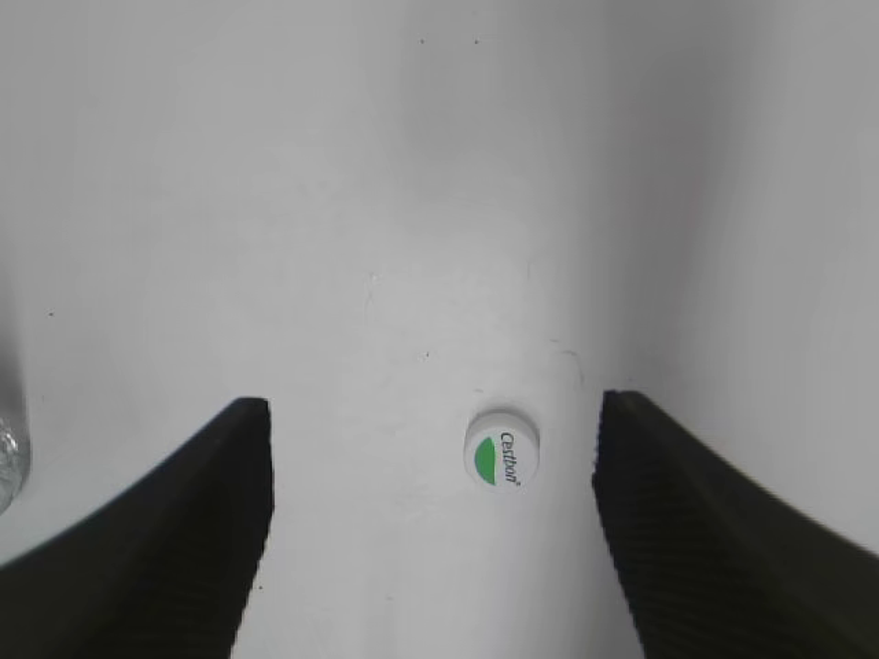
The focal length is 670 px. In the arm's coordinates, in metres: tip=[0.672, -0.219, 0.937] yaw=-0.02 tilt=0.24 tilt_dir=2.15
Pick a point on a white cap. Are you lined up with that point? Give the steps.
White cap: at (501, 446)
Spot straight below the gripper: (481, 279)
Error right in the picture ≈ 0.010 m
Error up in the picture ≈ -0.070 m
Picture right, in the arm's axes = (cos(yaw), sin(yaw)) = (cos(-0.02), sin(-0.02)) = (1.000, -0.020)
Picture up, in the arm's axes = (-sin(yaw), cos(yaw)) = (0.020, 1.000)
Move = error right * picture right + error up * picture up = 0.010 * (1.000, -0.020) + (-0.070) * (0.020, 1.000) = (0.009, -0.070) m
Target = tip + move = (0.672, -0.219) + (0.009, -0.070) = (0.681, -0.289) m
Length of the move = sqrt(0.009^2 + (-0.070)^2) = 0.071 m
Lined up (within 0.02 m)? 0.071 >= 0.02, so no
